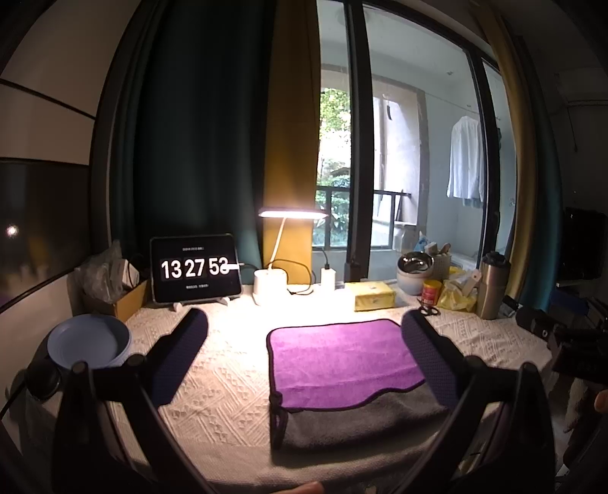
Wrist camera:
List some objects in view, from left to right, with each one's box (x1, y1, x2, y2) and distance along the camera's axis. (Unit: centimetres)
1. cardboard box: [82, 280, 149, 322]; 44.9 cm
2. black tablet: [150, 234, 242, 304]; 57.0 cm
3. white desk lamp: [253, 208, 328, 305]; 64.0 cm
4. purple and gray towel: [267, 319, 447, 450]; 31.6 cm
5. yellow tissue pack: [345, 282, 396, 312]; 57.7 cm
6. black scissors: [418, 299, 440, 317]; 55.6 cm
7. yellow plastic bag: [437, 280, 477, 312]; 54.4 cm
8. white shirt: [447, 116, 485, 203]; 160.6 cm
9. stainless steel tumbler: [476, 252, 510, 320]; 42.8 cm

